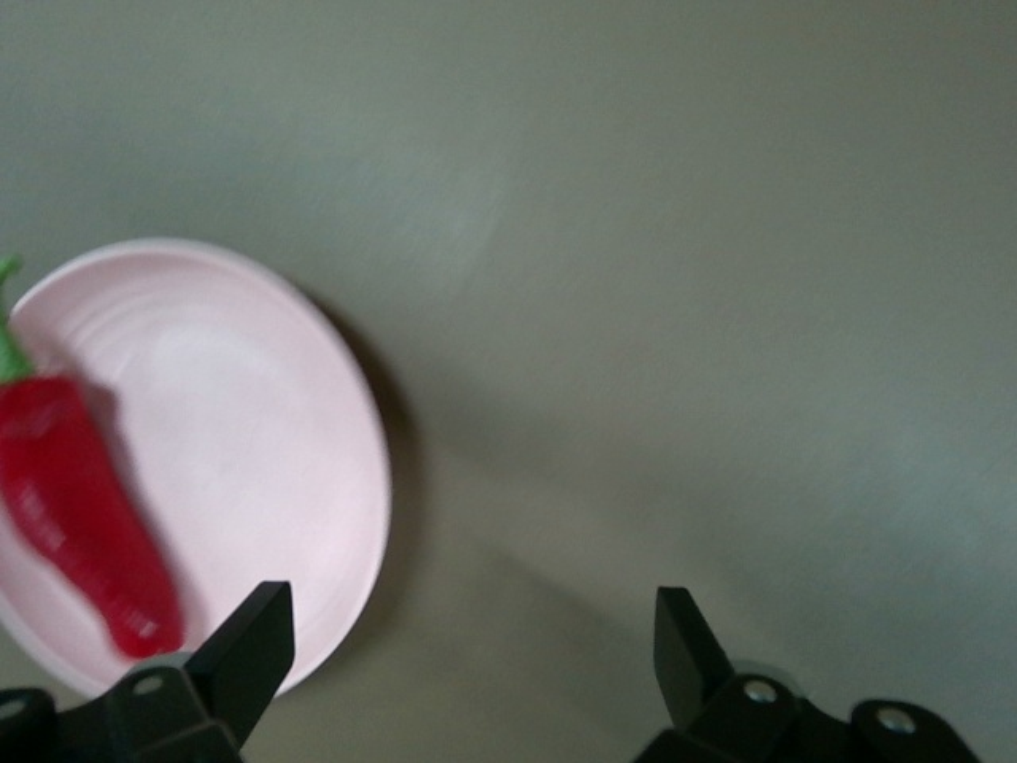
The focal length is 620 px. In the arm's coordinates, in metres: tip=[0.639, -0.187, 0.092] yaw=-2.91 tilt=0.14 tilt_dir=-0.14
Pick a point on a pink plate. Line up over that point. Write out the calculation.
Pink plate: at (231, 398)
Going straight down, the gripper lands at: (519, 525)
Offset right in the picture ~ -0.125 m
Offset up in the picture ~ 0.056 m
Picture right, in the arm's axes = (cos(yaw), sin(yaw)) = (cos(-2.91), sin(-2.91)) = (-0.973, -0.230)
Picture up, in the arm's axes = (-sin(yaw), cos(yaw)) = (0.230, -0.973)
Move = offset right * picture right + offset up * picture up = -0.125 * (-0.973, -0.230) + 0.056 * (0.230, -0.973) = (0.135, -0.026) m
Target = tip + move = (0.639, -0.187) + (0.135, -0.026) = (0.774, -0.213) m
Distance to move = sqrt(0.135**2 + (-0.026)**2) = 0.137 m
Lined up before the move (within 0.02 m)? 0.137 >= 0.02, so no
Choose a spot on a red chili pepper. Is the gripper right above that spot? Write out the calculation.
Red chili pepper: at (69, 504)
Going straight down, the gripper lands at: (519, 525)
Offset right in the picture ~ -0.179 m
Offset up in the picture ~ 0.016 m
Picture right, in the arm's axes = (cos(yaw), sin(yaw)) = (cos(-2.91), sin(-2.91)) = (-0.973, -0.230)
Picture up, in the arm's axes = (-sin(yaw), cos(yaw)) = (0.230, -0.973)
Move = offset right * picture right + offset up * picture up = -0.179 * (-0.973, -0.230) + 0.016 * (0.230, -0.973) = (0.178, 0.026) m
Target = tip + move = (0.639, -0.187) + (0.178, 0.026) = (0.817, -0.161) m
Distance to move = sqrt(0.178**2 + 0.026**2) = 0.180 m
Lined up (within 0.02 m)? 0.180 >= 0.02, so no
